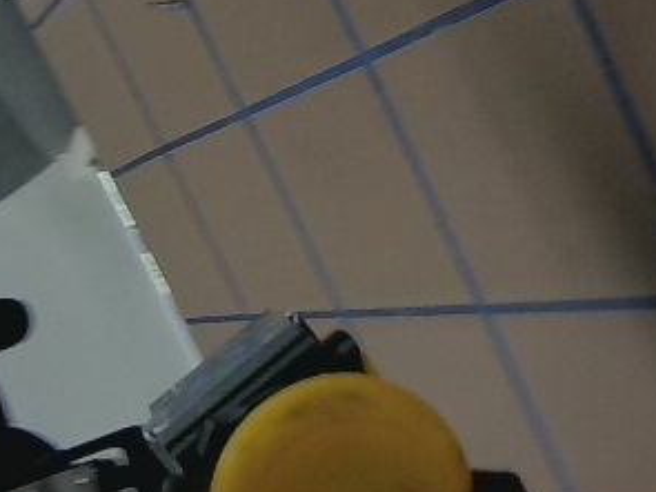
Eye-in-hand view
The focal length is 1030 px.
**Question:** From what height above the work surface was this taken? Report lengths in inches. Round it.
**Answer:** 19 inches

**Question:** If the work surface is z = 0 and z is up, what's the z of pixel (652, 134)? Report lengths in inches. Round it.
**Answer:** 0 inches

